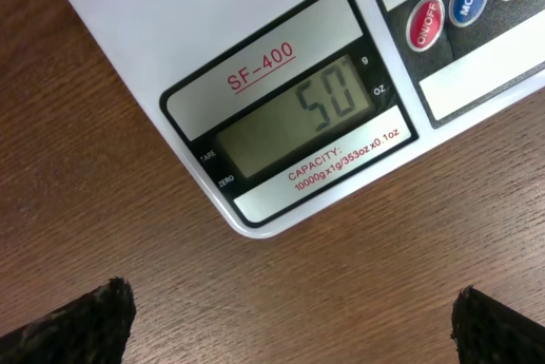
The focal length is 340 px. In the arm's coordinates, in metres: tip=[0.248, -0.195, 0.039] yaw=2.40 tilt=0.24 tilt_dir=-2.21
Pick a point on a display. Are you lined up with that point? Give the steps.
Display: at (326, 101)
Where the gripper would land: (301, 239)
Offset right in the picture ≈ 0.007 m
Offset up in the picture ≈ 0.056 m
Picture right, in the arm's axes = (cos(yaw), sin(yaw)) = (cos(2.40), sin(2.40)) = (-0.737, 0.675)
Picture up, in the arm's axes = (-sin(yaw), cos(yaw)) = (-0.675, -0.737)
Move = offset right · picture right + offset up · picture up = 0.007 · (-0.737, 0.675) + 0.056 · (-0.675, -0.737) = (-0.043, -0.037) m
New position = tip + move = (0.248, -0.195) + (-0.043, -0.037) = (0.205, -0.232) m
Length of the move = √((-0.043)² + (-0.037)²) = 0.057 m
Lined up (within 0.02 m)? 0.057 ≥ 0.02, so no
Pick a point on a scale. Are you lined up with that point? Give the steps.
Scale: at (300, 88)
Where the gripper would land: (301, 239)
Offset right in the picture ≈ 0.000 m
Offset up in the picture ≈ 0.059 m
Picture right, in the arm's axes = (cos(yaw), sin(yaw)) = (cos(2.40), sin(2.40)) = (-0.737, 0.675)
Picture up, in the arm's axes = (-sin(yaw), cos(yaw)) = (-0.675, -0.737)
Move = offset right · picture right + offset up · picture up = 0.000 · (-0.737, 0.675) + 0.059 · (-0.675, -0.737) = (-0.040, -0.043) m
New position = tip + move = (0.248, -0.195) + (-0.040, -0.043) = (0.208, -0.238) m
Length of the move = √((-0.040)² + (-0.043)²) = 0.059 m
Lined up (within 0.02 m)? 0.059 ≥ 0.02, so no
